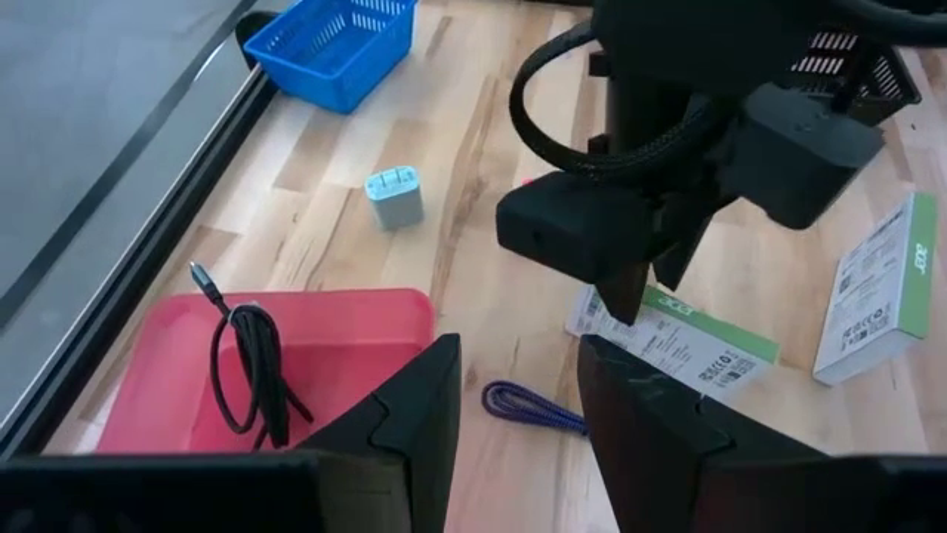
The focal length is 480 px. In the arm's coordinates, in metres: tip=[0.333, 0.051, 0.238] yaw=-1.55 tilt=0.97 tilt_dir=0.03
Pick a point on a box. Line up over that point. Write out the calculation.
Box: pixel (879, 304)
Where the gripper would land: (500, 519)
Offset right in the picture ≈ 0.236 m
Offset up in the picture ≈ 0.106 m
Picture right, in the arm's axes = (cos(yaw), sin(yaw)) = (cos(-1.55), sin(-1.55)) = (0.021, -1.000)
Picture up, in the arm's axes = (-sin(yaw), cos(yaw)) = (1.000, 0.021)
Move = offset right × picture right + offset up × picture up = 0.236 × (0.021, -1.000) + 0.106 × (1.000, 0.021) = (0.111, -0.234) m
New position = tip + move = (0.333, 0.051) + (0.111, -0.234) = (0.444, -0.183) m
Length of the move = √(0.111² + (-0.234)²) = 0.259 m
Already lined up (within 0.02 m)? 0.259 ≥ 0.02, so no
